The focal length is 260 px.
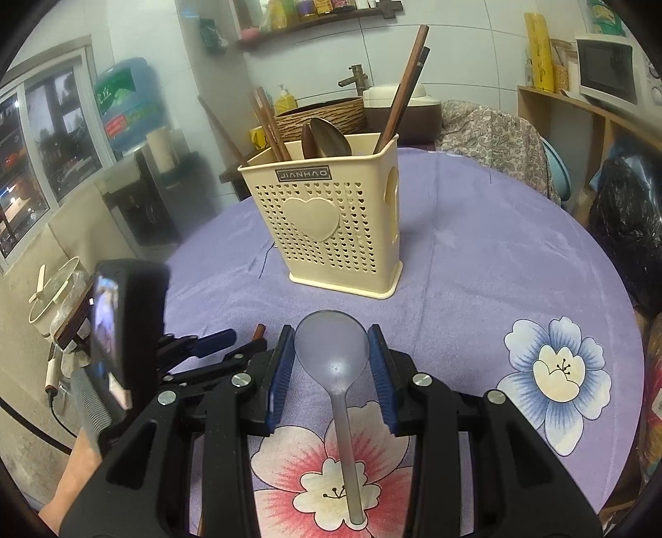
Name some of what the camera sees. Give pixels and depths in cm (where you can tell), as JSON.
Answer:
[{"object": "translucent grey spoon", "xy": [333, 352], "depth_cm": 12.0}, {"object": "wooden chopstick", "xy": [259, 331]}, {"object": "purple floral tablecloth", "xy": [497, 269], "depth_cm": 25.0}]

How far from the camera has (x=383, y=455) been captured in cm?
14.8

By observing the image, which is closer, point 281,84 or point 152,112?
point 152,112

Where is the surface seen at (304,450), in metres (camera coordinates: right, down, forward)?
(-0.021, 0.144, 0.163)

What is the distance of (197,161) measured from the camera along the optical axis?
844 millimetres

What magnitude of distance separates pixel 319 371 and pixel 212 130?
103.0 centimetres

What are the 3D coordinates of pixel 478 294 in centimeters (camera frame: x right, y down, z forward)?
(15.4, 2.8, 23.4)

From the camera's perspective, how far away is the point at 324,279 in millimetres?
286

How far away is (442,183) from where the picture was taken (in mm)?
412

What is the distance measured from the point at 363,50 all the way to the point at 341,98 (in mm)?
263

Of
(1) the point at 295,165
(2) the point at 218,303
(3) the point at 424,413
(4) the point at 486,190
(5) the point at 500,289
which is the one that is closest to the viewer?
(3) the point at 424,413

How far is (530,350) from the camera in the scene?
17.1 centimetres

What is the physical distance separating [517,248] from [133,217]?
126.1 centimetres

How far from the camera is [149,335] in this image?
0.10 meters

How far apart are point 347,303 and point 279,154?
0.583ft

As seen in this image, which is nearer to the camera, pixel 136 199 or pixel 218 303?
pixel 218 303

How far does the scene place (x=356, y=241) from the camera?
0.740ft

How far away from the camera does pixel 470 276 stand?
0.836ft
